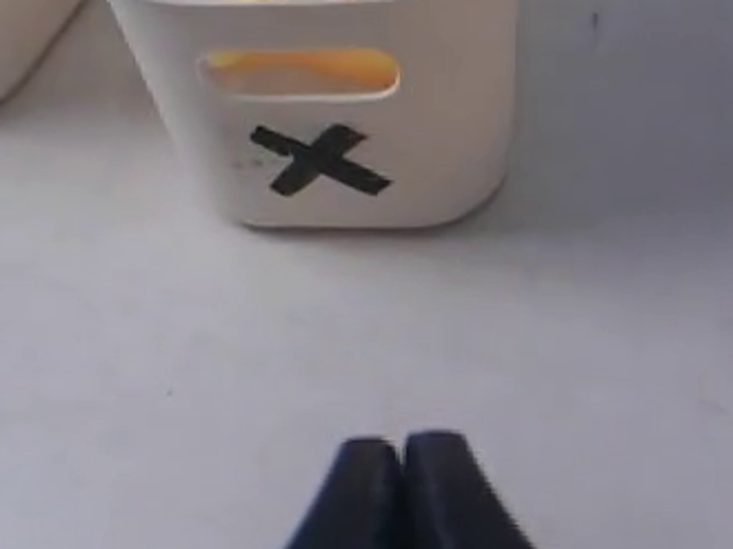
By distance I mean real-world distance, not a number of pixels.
dist the spot at (152, 110) to the spot at (685, 538): 348mm
the spot at (236, 123) vs the spot at (87, 150) farther: the spot at (87, 150)
the spot at (36, 121) z distance from camera: 591mm
the spot at (685, 538) depth estimate: 408mm
3D dist the spot at (36, 121) to the spot at (700, 25): 360mm
less depth (the spot at (187, 383) vs the spot at (700, 25)): the spot at (187, 383)
the spot at (236, 123)–the spot at (87, 150) distance: 152mm
